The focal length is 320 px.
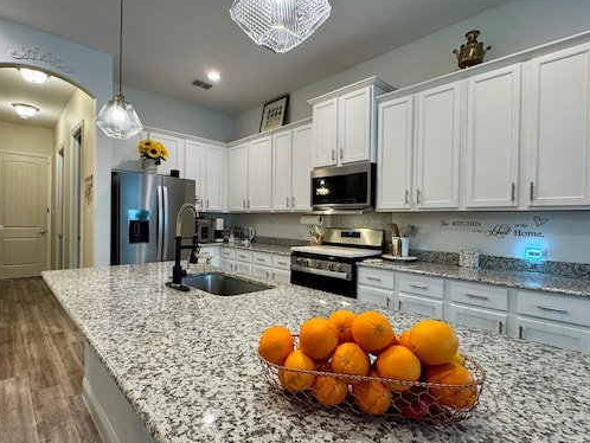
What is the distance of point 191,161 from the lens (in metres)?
4.33

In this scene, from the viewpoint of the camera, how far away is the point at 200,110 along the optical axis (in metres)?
4.84

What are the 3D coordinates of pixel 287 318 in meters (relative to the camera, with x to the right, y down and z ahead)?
(-0.03, 0.34, 1.13)

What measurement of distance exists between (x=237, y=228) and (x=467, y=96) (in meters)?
3.52

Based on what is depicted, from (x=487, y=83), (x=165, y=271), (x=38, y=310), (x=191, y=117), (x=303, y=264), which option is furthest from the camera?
(x=191, y=117)

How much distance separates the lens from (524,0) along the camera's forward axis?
249cm

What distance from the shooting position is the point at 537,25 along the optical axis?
2.44m

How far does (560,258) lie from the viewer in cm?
230

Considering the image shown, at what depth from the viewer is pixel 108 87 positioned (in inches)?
125

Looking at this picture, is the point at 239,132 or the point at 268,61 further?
the point at 239,132

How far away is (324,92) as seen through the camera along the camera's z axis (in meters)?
3.84

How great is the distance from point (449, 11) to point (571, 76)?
1082 millimetres

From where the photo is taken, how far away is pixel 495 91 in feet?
7.71

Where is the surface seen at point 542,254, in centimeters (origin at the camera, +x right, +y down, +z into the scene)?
(175, 23, 236)

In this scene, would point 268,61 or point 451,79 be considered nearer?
point 451,79

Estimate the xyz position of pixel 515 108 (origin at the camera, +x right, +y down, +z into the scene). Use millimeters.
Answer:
(1493, -771, 2259)

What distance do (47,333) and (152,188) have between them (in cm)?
185

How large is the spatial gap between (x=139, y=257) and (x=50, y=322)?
134 centimetres

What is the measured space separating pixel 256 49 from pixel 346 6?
3.28ft

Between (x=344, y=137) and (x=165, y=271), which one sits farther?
(x=344, y=137)

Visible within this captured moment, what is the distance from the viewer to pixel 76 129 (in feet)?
13.1

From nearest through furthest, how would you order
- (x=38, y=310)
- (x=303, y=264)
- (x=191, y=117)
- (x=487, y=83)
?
(x=487, y=83) < (x=303, y=264) < (x=38, y=310) < (x=191, y=117)

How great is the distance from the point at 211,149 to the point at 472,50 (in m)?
3.32
